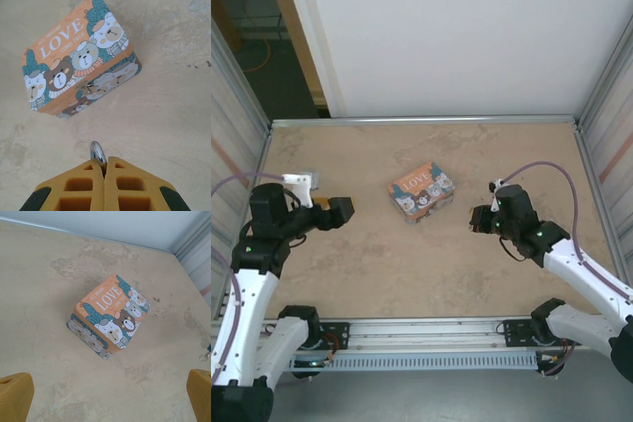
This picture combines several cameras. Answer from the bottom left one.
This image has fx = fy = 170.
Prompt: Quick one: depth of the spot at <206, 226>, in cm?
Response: I'd say 79.1 centimeters.

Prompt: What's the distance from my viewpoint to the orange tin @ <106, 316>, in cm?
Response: That's 35.4 centimeters.

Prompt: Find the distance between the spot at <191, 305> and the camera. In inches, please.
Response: 26.9 inches from the camera.

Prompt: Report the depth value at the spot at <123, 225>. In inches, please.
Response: 28.4 inches or so.

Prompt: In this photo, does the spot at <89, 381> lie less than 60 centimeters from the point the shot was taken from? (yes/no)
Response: yes

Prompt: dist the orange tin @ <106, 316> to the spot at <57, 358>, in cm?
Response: The distance is about 12.9 centimeters.

